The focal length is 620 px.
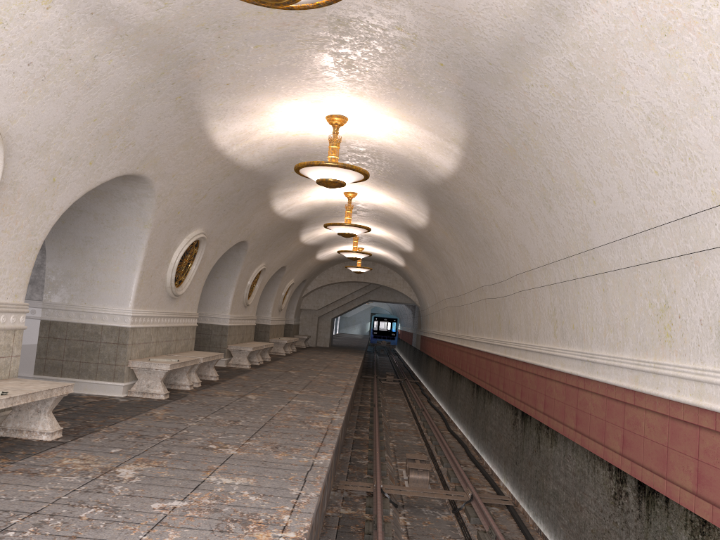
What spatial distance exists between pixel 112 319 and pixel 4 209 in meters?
3.61

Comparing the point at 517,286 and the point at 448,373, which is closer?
the point at 517,286

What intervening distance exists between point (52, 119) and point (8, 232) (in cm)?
112

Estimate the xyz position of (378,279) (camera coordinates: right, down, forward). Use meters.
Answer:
(0.82, 0.42, 27.39)

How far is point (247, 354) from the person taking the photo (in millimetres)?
14877

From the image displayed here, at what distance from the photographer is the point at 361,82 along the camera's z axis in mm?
7000

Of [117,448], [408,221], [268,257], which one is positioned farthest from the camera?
[268,257]

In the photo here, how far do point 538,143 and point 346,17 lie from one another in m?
2.09

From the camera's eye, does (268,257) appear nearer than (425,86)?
No

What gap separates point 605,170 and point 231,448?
13.9 ft

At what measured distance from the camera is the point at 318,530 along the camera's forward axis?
499cm

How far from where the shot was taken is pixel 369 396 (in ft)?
65.2

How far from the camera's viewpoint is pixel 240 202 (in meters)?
11.1

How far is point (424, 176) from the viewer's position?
32.5ft

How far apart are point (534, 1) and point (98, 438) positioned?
5345 millimetres

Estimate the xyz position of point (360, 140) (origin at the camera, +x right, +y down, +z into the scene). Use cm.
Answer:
(1, -192, 923)

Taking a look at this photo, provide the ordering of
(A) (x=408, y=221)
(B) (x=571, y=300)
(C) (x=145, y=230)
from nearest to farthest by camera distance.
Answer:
(B) (x=571, y=300), (C) (x=145, y=230), (A) (x=408, y=221)

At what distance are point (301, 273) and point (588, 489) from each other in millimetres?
17679

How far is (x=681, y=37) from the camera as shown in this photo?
3330 mm

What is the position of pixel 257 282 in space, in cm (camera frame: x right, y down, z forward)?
(-279, 34, 1699)

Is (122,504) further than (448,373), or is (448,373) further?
(448,373)

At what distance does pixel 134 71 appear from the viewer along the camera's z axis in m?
5.68

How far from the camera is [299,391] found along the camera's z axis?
11067 millimetres
